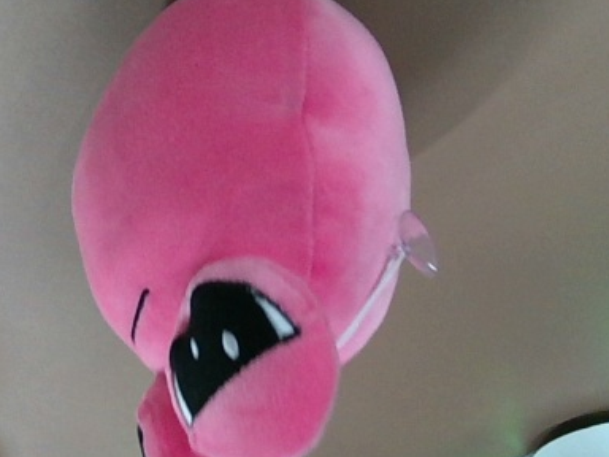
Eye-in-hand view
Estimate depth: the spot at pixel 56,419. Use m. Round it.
Depth: 0.55 meters.
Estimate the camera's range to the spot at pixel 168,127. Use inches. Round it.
8 inches.
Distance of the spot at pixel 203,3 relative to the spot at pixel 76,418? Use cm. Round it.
45 centimeters or so.
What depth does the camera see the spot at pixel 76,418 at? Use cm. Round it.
Approximately 54 centimeters.
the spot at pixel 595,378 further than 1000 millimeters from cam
no
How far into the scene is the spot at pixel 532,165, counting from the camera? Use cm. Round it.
About 36 centimeters from the camera.
